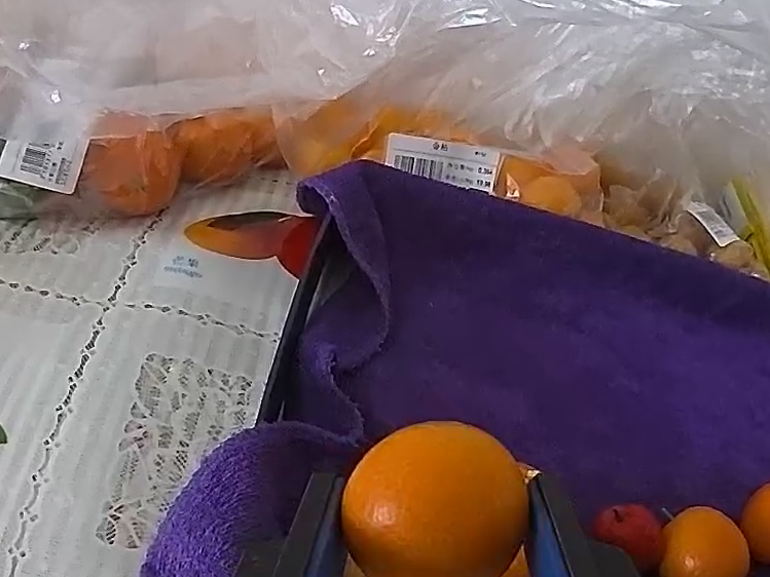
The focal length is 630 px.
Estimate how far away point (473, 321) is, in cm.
27.1
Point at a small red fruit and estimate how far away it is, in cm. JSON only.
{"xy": [630, 528], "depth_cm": 18.7}
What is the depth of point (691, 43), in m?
0.238
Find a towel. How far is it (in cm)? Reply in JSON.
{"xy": [636, 371], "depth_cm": 27.7}
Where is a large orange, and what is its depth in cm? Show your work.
Location: (436, 514)
Opposite edges: (341, 513), (527, 513)
Size in pixels = 527 - 341 = 186 px
Physical size ≈ 3.2 cm
Depth = focal length * physical size / size in pixels = 630 * 3.2 / 186 = 10.8 cm
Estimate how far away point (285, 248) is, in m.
0.280
